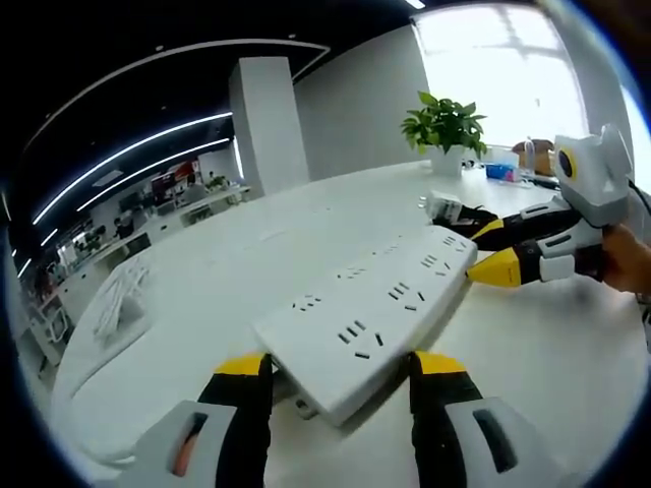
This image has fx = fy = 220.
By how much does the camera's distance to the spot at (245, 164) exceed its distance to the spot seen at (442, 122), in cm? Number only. 190.6
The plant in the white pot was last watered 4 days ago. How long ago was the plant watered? 4 days ago
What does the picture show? Two yellow-tipped grippers are at either end of a white power strip on a white table in an office, with a potted plant near a bright window.
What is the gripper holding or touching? a white power strip
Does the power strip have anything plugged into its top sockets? no, they're empty
